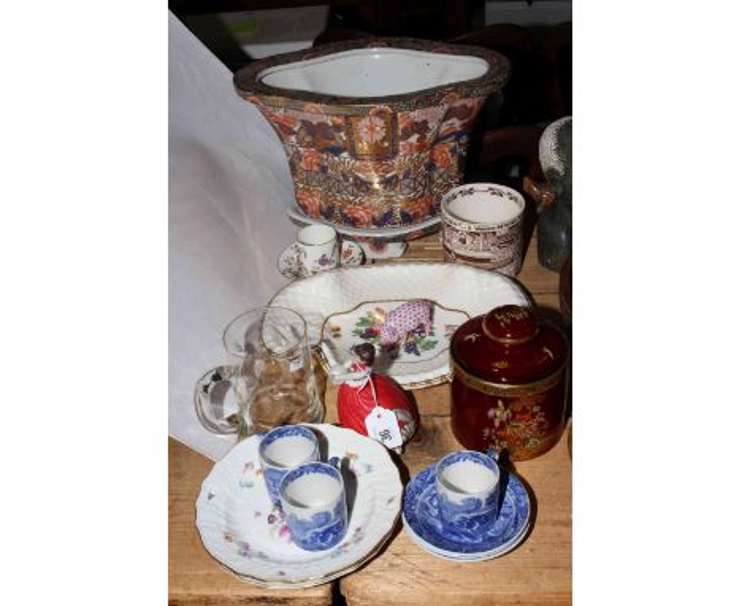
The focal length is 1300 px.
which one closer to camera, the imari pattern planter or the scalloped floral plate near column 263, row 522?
The scalloped floral plate
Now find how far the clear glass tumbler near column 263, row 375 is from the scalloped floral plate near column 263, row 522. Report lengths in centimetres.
19 centimeters
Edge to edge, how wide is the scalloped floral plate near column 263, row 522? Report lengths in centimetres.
18 centimeters
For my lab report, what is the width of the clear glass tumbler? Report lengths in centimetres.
10 centimeters
